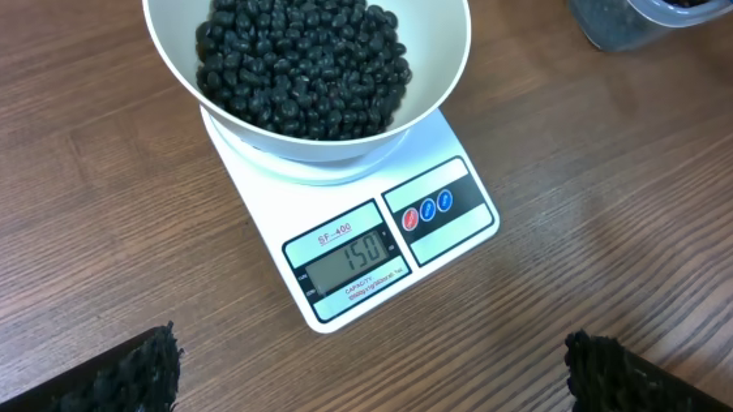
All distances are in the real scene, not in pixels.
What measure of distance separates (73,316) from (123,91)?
147mm

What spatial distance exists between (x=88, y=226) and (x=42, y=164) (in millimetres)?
49

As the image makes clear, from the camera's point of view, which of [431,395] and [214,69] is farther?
[431,395]

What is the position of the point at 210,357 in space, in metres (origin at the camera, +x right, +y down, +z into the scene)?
(-0.093, 0.091, 0.256)

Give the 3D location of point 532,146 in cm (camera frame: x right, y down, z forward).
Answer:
(13.7, -4.9, 34.1)

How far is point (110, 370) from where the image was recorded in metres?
0.075

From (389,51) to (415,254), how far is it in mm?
135

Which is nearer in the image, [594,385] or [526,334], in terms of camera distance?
[594,385]

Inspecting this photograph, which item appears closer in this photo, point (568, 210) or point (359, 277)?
point (359, 277)

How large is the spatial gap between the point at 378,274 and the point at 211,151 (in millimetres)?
140

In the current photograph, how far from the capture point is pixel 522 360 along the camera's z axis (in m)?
0.290

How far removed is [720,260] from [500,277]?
20.9 centimetres

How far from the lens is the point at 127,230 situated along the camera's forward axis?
0.268 m

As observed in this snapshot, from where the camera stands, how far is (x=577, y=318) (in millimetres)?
306

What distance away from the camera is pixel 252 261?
0.906 feet

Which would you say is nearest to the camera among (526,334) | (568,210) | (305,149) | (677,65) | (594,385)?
(594,385)

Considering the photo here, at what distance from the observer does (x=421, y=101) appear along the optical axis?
0.245 meters

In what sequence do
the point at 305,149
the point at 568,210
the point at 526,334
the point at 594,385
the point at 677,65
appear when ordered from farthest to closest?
1. the point at 677,65
2. the point at 568,210
3. the point at 526,334
4. the point at 305,149
5. the point at 594,385

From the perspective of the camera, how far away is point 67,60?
0.955 ft

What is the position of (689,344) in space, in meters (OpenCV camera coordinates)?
(0.253, 0.109, 0.317)

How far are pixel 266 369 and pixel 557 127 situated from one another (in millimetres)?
292

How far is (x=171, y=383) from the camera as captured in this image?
0.314 feet

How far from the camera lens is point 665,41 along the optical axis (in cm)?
40.5
